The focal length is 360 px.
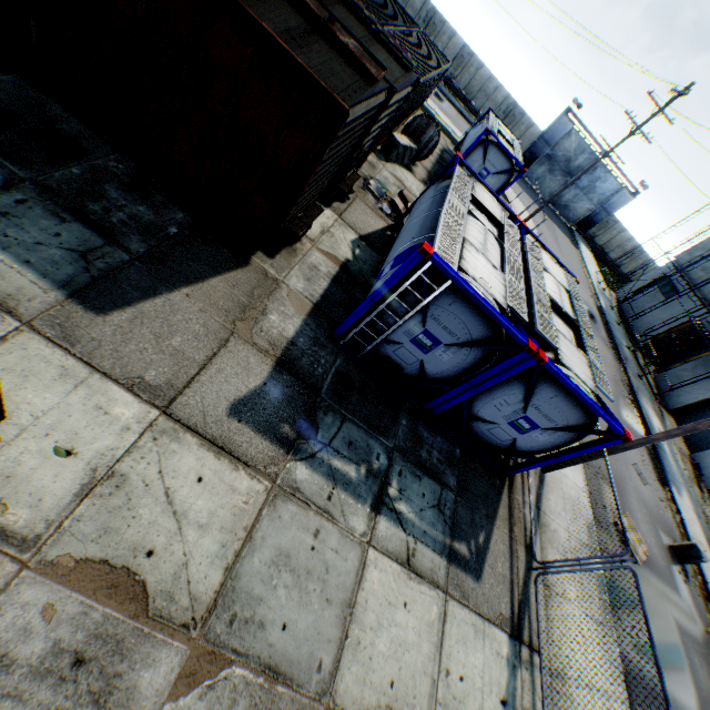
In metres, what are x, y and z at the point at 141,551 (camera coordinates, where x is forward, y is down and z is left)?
(4.27, 2.37, 2.57)

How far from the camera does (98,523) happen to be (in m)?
4.17

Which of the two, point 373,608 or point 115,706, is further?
point 373,608

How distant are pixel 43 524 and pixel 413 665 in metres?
5.49

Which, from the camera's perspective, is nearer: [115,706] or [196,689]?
[115,706]

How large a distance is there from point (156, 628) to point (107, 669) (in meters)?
0.50

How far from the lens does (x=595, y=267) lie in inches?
1383

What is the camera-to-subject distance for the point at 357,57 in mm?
6203

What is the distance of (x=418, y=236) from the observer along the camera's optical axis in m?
7.97

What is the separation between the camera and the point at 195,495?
491 centimetres

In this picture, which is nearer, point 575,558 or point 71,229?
point 71,229

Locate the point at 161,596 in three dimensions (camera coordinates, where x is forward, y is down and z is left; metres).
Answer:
(4.18, 2.84, 2.28)

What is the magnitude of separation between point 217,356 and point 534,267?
334 inches

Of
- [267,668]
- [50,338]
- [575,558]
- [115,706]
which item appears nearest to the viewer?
[115,706]

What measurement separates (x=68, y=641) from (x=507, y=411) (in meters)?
7.78

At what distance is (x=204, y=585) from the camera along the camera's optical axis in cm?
448

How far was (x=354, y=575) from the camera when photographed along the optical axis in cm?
568

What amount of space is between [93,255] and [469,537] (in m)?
8.81

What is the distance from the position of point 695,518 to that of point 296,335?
20835 millimetres

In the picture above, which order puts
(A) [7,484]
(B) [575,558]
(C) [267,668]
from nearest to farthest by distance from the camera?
(A) [7,484] → (C) [267,668] → (B) [575,558]

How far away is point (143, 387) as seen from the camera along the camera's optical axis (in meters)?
5.19

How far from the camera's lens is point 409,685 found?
5352mm

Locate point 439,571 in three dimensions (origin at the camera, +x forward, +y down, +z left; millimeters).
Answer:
(6672, 4076, -1595)
